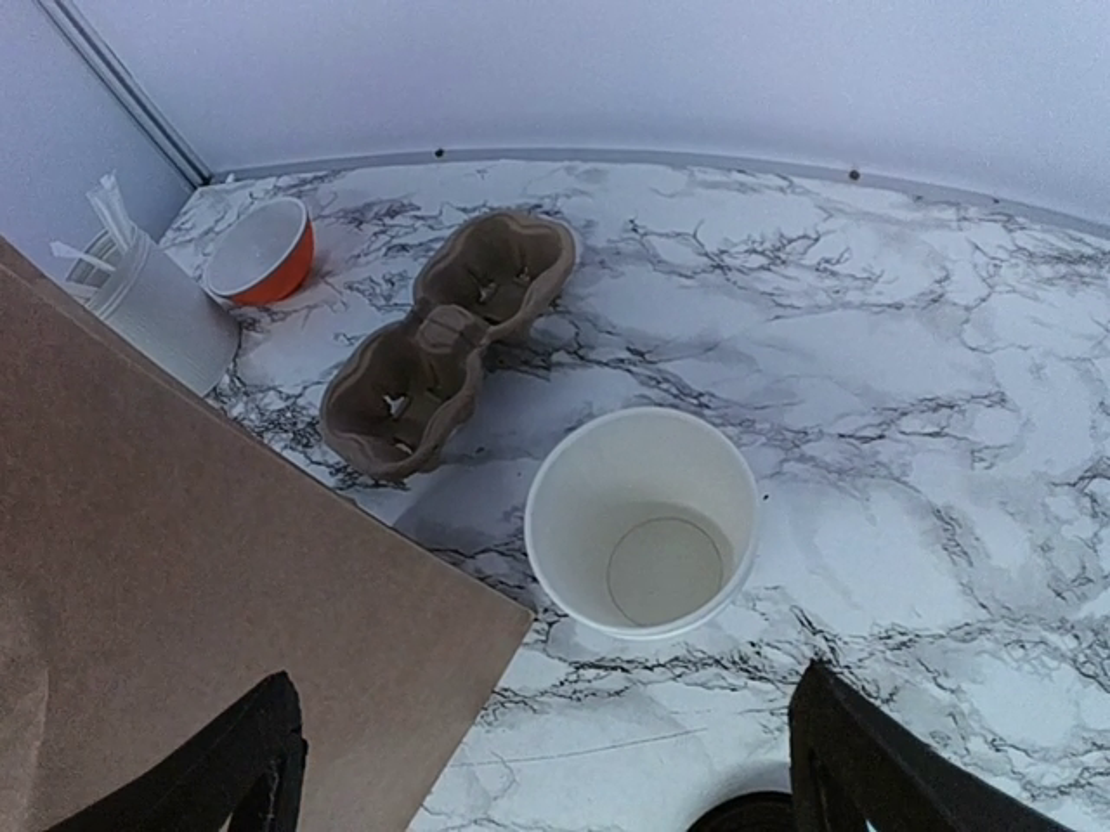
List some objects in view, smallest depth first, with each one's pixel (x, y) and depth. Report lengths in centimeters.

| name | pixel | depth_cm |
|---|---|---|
| brown paper bag | [158, 562] | 11.9 |
| white paper cup | [640, 524] | 31.7 |
| white plastic utensil | [104, 198] | 34.5 |
| white plastic cup | [148, 299] | 41.4 |
| brown cardboard cup holder | [391, 409] | 41.9 |
| orange bowl | [267, 253] | 52.2 |

